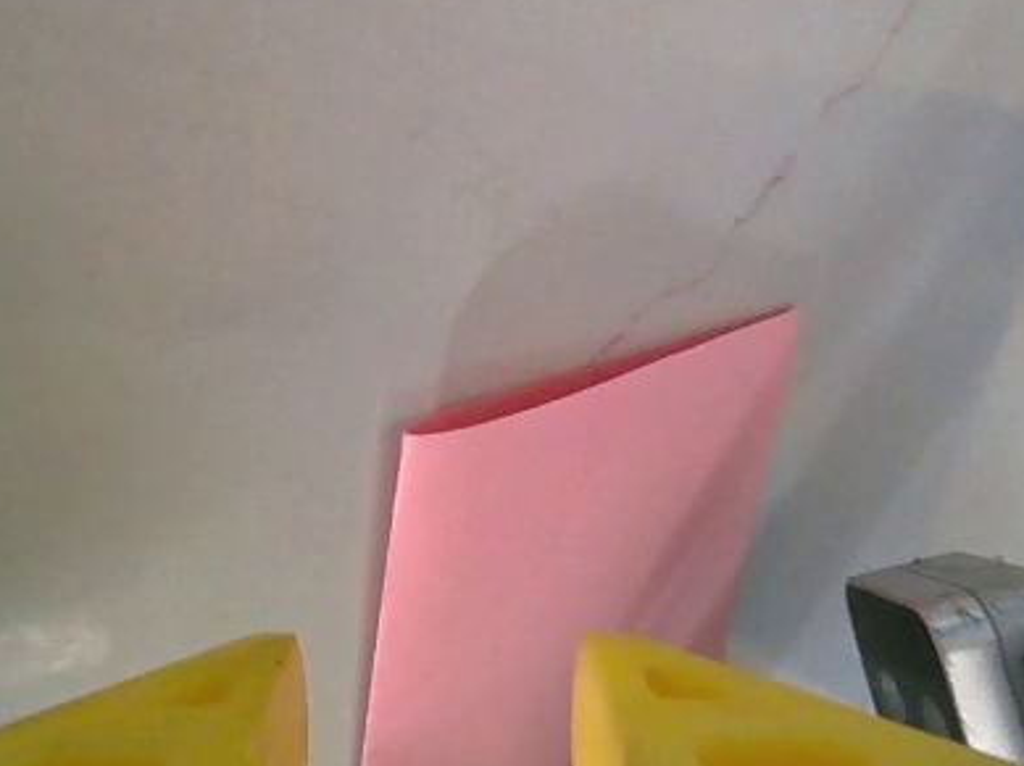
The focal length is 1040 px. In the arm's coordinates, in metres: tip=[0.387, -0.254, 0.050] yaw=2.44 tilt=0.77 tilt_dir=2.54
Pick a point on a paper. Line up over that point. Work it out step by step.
Paper: at (590, 567)
Going straight down, the gripper lands at: (243, 547)
Gap right in the image ~ 0.062 m
Gap up in the image ~ -0.034 m
Image right, in the arm's axes = (cos(yaw), sin(yaw)) = (cos(2.44), sin(2.44)) = (-0.764, 0.645)
Image up, in the arm's axes = (-sin(yaw), cos(yaw)) = (-0.645, -0.764)
Move = gap right * image right + gap up * image up = 0.062 * (-0.764, 0.645) + (-0.034) * (-0.645, -0.764) = (-0.025, 0.066) m
Target = tip + move = (0.387, -0.254) + (-0.025, 0.066) = (0.362, -0.188) m
Distance to move = sqrt((-0.025)**2 + 0.066**2) = 0.071 m
Lined up already (within 0.02 m)? 0.071 >= 0.02, so no
